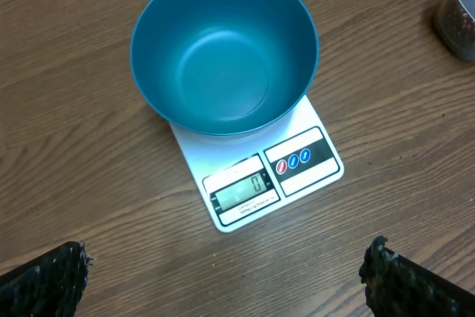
Is the white scale at (258, 169) found on the right side of the jaws from the camera's view?
(A) Yes
(B) No
=> A
Gripper-to-blue bowl at (224, 52) alignment offset, please.
(A) left by 0.5 cm and up by 3.2 cm
(B) left by 0.5 cm and down by 3.2 cm
=> A
how far in front of the tool tip is the white scale at (258, 169), along the approach
(A) 20.4 cm
(B) 13.9 cm
(C) 9.4 cm
(D) 6.4 cm
=> A
how far till the fingertips are even with the blue bowl at (224, 52)
(A) 27.1 cm
(B) 7.8 cm
(C) 50.4 cm
(D) 14.6 cm
=> A
